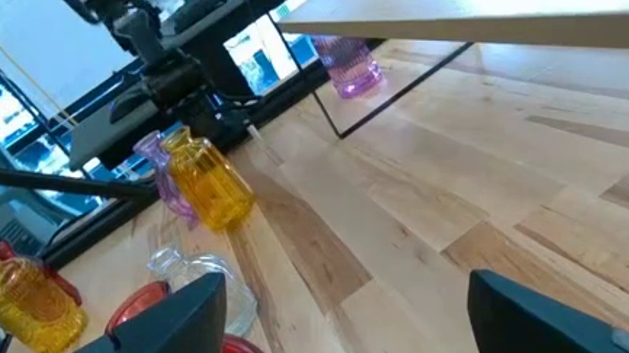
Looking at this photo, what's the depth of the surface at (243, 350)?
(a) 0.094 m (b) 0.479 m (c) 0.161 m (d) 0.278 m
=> d
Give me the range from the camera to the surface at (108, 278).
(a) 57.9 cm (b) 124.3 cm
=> a
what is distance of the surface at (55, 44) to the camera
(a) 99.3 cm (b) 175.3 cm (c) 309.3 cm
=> c
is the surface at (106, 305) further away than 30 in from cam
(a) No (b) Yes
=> a
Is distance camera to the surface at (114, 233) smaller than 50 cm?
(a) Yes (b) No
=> b
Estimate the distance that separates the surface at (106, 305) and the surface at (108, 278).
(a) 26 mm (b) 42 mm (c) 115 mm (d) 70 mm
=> d
